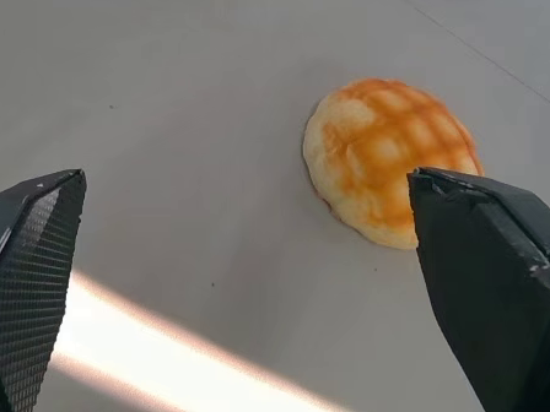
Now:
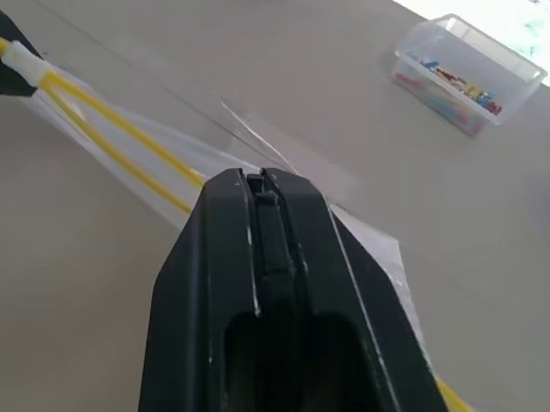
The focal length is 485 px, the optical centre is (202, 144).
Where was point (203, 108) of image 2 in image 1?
out of view
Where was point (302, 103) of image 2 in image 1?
out of view
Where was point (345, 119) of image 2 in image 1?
out of view
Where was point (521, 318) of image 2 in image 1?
out of view
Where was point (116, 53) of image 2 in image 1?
out of view
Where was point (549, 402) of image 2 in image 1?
out of view
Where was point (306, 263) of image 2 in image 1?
on the gripper
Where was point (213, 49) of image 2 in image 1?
out of view
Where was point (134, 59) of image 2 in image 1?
out of view
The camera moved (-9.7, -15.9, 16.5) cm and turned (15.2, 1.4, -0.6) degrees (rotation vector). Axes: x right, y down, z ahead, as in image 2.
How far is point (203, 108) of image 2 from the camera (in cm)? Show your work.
Match in image 1: out of view, so can't triangulate
Depth by eye ≈ 29.2 cm
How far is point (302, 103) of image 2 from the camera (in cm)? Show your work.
Match in image 1: out of view, so can't triangulate
Depth by eye ≈ 33.5 cm
